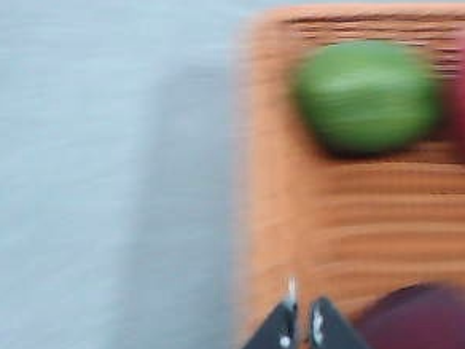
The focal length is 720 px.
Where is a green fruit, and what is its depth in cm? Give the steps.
Pixel: (365, 94)
Opposite edges: (302, 112), (435, 79)
Size in pixels = √((435 − 302)² + (112 − 79)²) = 137 px
Real size ≈ 6.9 cm
Distance from the camera = focal length × real size ÷ size in pixels = 720 × 6.9 ÷ 137 = 36.3 cm
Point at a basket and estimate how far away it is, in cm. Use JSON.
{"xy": [365, 228], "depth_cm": 34.0}
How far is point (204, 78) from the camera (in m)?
0.468
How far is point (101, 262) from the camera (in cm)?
33.7
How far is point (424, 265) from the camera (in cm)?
32.3
